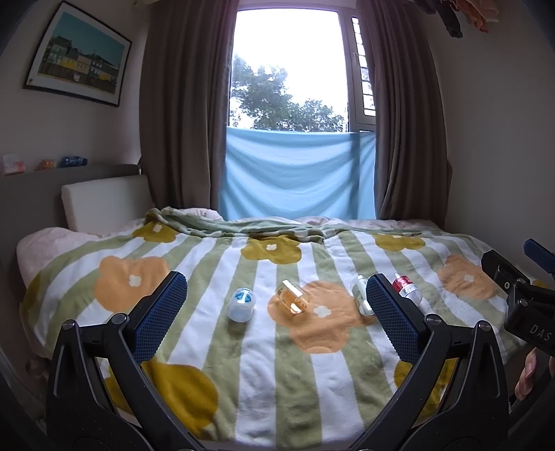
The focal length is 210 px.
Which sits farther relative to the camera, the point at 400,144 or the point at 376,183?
the point at 376,183

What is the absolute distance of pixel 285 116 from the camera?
4.481 feet

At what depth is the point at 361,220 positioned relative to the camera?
48.10 inches

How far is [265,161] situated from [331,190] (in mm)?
484

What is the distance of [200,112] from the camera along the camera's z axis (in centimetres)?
110.5

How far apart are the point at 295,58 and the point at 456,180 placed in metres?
1.427

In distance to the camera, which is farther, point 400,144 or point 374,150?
point 374,150

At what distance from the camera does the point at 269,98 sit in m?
1.334

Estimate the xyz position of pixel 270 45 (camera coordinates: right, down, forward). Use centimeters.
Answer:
(-5.6, -123.8, 123.4)

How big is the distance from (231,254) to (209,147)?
2.392ft

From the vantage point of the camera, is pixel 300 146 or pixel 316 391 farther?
pixel 300 146

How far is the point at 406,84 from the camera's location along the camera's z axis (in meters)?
1.068

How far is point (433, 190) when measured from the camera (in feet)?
4.027

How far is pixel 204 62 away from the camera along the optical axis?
3.396ft

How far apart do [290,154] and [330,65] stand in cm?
77.0

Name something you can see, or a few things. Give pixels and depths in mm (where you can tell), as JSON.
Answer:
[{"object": "amber clear cup", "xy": [292, 297]}, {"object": "white headboard cushion", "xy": [104, 201], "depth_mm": 791}, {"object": "blue cloth", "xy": [298, 173], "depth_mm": 1405}, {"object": "red label", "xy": [402, 282], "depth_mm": 490}, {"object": "flowered blanket", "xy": [278, 364], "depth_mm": 329}]

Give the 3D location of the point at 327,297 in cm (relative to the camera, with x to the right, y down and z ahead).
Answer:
(14.0, 23.9, 55.9)

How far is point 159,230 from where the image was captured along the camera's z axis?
87.1 cm
